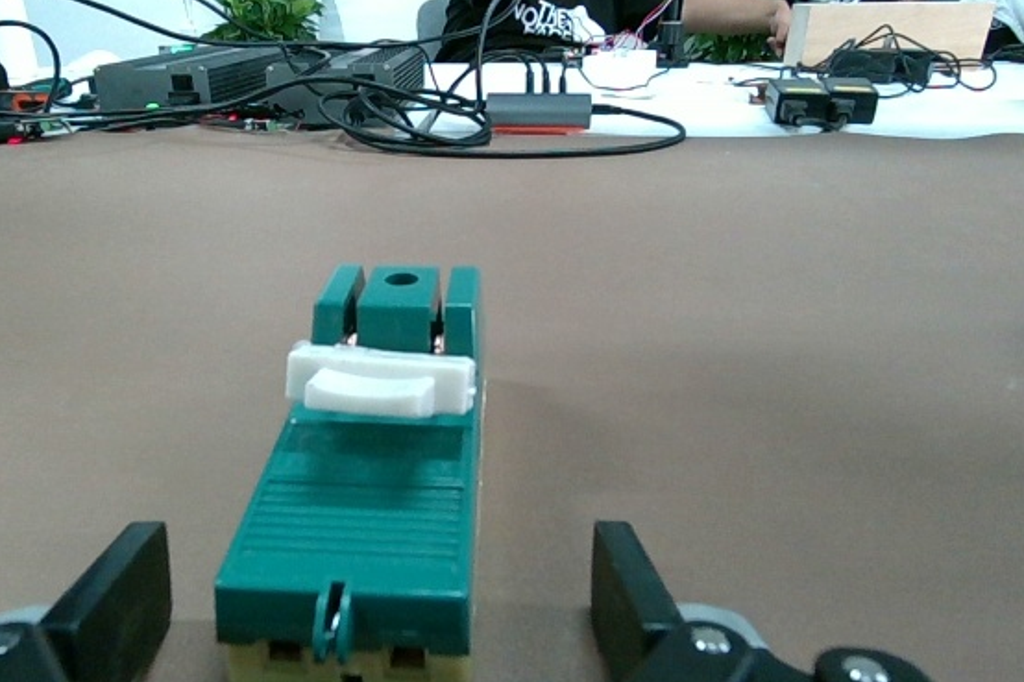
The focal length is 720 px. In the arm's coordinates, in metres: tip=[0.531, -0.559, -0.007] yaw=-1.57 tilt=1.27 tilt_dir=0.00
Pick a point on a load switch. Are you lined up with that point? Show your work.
Load switch: at (365, 507)
Spot straight below the gripper: (396, 563)
Offset right in the picture ≈ -0.004 m
Offset up in the picture ≈ -0.018 m (measured parallel to the ground, though from here the point appears above the landing spot)
Picture right, in the arm's axes = (cos(yaw), sin(yaw)) = (cos(-1.57), sin(-1.57)) = (0.001, -1.000)
Picture up, in the arm's axes = (-sin(yaw), cos(yaw)) = (1.000, 0.001)
Move = offset right × picture right + offset up × picture up = -0.004 × (0.001, -1.000) + (-0.018) × (1.000, 0.001) = (-0.018, 0.004) m
Target = tip + move = (0.531, -0.559) + (-0.018, 0.004) = (0.513, -0.555) m
Distance to move = √((-0.018)² + 0.004²) = 0.018 m
Lined up (within 0.02 m)? 0.018 < 0.02, so yes
